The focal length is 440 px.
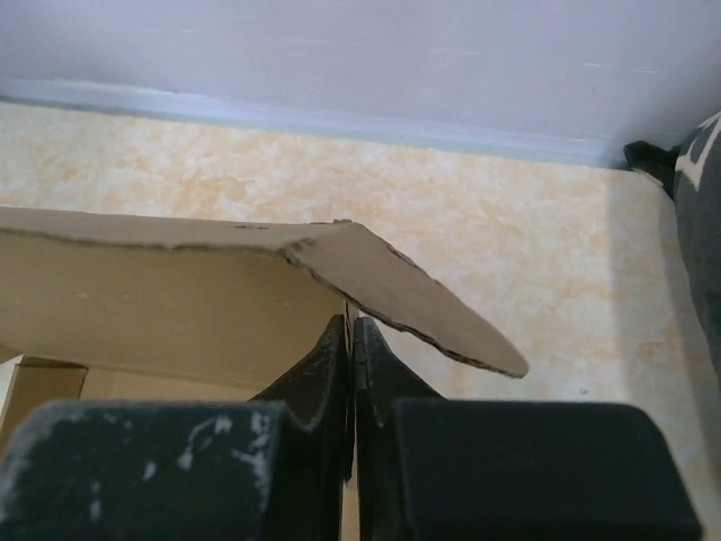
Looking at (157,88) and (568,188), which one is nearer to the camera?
(568,188)

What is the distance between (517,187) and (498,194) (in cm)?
2.0

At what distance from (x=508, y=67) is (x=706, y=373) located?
0.302 meters

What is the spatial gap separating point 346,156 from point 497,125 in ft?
0.519

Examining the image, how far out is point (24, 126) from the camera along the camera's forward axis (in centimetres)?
53.0

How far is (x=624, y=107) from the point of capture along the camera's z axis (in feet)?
1.310

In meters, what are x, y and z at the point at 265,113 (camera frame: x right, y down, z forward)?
(-0.108, -0.182, 0.499)

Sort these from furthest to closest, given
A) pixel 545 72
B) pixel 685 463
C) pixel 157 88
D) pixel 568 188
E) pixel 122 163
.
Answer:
pixel 157 88
pixel 122 163
pixel 568 188
pixel 545 72
pixel 685 463

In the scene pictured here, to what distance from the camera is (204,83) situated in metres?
0.496

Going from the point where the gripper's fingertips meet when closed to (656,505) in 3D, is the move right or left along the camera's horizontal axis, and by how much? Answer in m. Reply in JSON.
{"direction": "right", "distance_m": 0.024}

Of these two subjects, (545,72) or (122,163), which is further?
(122,163)

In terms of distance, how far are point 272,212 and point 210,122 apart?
152 millimetres

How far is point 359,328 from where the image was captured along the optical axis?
133mm

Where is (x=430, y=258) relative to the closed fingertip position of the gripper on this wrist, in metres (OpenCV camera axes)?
(0.069, -0.034, 0.259)

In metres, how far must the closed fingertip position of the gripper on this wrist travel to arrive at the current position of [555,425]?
0.117

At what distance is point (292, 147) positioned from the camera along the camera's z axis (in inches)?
18.72

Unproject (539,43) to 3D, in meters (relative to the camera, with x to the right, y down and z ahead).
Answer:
(0.148, -0.192, 0.363)

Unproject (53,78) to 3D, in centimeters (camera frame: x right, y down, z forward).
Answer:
(-38.4, -24.5, 54.6)

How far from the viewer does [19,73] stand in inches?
21.71

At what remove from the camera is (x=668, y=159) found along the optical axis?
0.415 m

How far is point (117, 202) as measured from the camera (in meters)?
0.470

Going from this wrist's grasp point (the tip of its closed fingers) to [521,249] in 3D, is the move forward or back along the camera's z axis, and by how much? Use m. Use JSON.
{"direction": "forward", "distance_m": 0.253}

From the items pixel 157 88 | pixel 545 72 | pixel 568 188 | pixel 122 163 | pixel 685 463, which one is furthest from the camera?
pixel 157 88

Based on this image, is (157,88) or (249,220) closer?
(249,220)

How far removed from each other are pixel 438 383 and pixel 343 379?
11.24 inches

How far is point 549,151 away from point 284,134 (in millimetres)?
279

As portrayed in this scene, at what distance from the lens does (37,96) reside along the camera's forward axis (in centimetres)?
55.0
